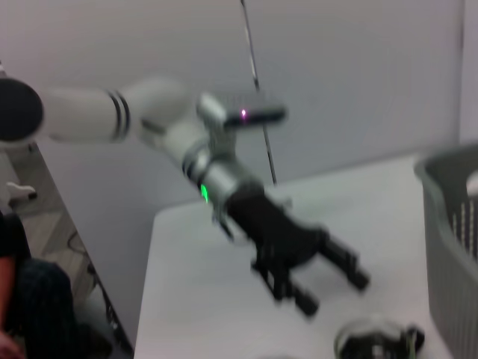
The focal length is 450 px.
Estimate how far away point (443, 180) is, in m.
0.461
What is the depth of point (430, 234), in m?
0.449
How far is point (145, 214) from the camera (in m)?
0.858
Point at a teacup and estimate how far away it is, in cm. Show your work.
Pixel: (378, 341)
Edge pixels: (335, 338), (424, 338)
Apparent size = 424 - 335 = 89 px
Physical size ≈ 8.9 cm
Distance from the camera = focal length × physical size / apparent size = 450 × 8.9 / 89 = 45.0 cm
